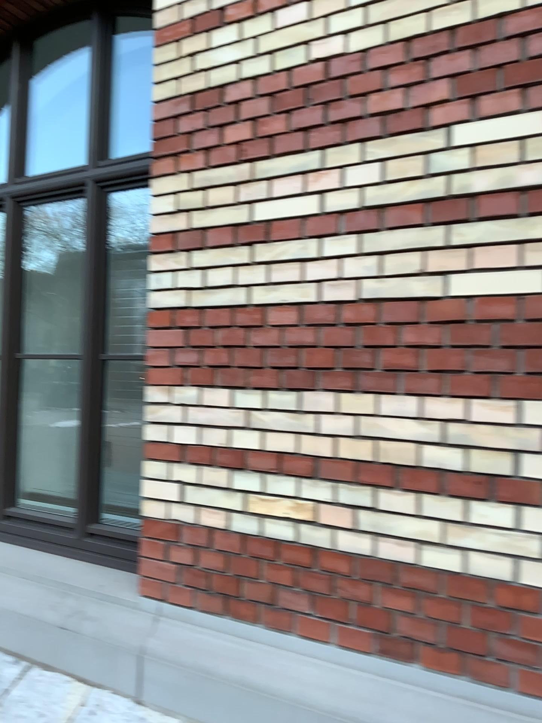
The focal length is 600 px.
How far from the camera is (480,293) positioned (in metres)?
1.65

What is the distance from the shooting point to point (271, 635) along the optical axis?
192cm

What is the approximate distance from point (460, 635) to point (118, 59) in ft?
9.11

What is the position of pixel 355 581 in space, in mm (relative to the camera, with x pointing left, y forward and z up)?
(-257, 1794, -684)

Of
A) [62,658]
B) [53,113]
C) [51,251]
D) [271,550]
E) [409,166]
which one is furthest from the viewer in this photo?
[53,113]

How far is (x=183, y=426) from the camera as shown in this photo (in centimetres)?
213

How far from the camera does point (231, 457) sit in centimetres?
203

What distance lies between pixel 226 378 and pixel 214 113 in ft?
3.08

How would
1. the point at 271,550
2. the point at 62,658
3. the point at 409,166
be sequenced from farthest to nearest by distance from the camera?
the point at 62,658 → the point at 271,550 → the point at 409,166

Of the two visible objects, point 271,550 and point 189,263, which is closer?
point 271,550

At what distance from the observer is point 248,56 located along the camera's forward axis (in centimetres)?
203

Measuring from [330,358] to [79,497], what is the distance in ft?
4.74

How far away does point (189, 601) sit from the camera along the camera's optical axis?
2.07 meters

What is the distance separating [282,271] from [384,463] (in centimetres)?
69

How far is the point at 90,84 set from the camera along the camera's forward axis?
2896 mm

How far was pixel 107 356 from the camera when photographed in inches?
108

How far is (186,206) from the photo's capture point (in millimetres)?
2178

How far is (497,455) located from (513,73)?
104 cm

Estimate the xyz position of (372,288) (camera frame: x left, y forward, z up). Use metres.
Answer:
(-0.31, 1.80, 0.20)

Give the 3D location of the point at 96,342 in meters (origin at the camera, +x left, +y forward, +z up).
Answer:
(0.78, 2.67, 0.05)

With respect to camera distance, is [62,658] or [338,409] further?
[62,658]

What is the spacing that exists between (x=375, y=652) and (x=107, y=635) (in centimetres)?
97

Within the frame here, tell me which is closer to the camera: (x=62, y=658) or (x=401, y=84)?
(x=401, y=84)
